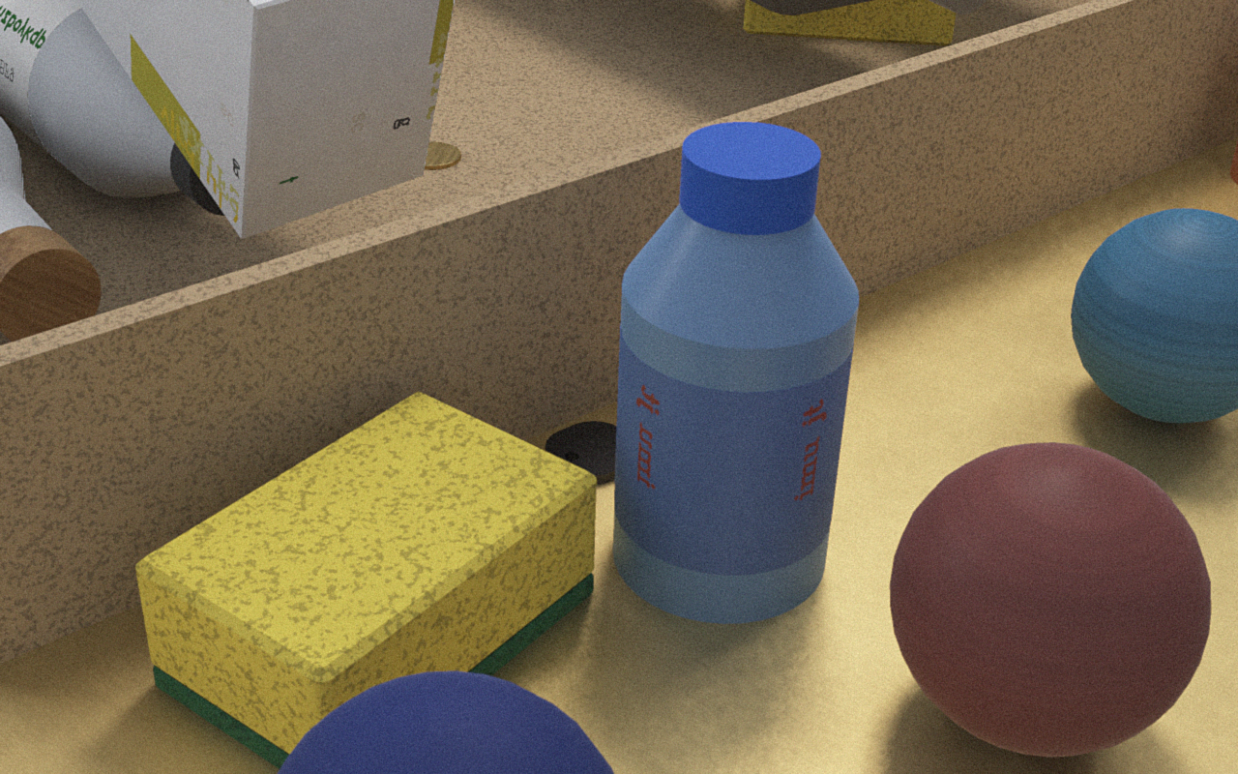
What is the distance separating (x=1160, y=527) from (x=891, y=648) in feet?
0.263

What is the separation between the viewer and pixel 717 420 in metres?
0.356

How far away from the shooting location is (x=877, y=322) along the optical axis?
1.676ft

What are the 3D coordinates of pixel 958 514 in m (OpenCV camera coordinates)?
(0.070, 0.026, 0.331)

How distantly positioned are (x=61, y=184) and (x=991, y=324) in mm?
324

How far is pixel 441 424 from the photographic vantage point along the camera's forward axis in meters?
0.391

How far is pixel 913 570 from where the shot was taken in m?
0.336

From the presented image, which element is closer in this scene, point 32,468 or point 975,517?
point 975,517

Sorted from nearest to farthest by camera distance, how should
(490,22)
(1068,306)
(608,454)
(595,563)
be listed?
1. (595,563)
2. (608,454)
3. (1068,306)
4. (490,22)

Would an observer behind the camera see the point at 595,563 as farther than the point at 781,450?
Yes

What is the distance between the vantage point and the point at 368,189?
1.616ft

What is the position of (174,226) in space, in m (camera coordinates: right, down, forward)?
(-0.150, -0.054, 0.545)

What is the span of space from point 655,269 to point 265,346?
0.310ft

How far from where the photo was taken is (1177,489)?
0.440 m

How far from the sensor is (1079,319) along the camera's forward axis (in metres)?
0.455

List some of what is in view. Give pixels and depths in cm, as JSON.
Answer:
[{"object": "sponge", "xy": [368, 573], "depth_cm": 34.3}]

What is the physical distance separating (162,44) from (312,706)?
230mm

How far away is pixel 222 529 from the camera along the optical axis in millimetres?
354
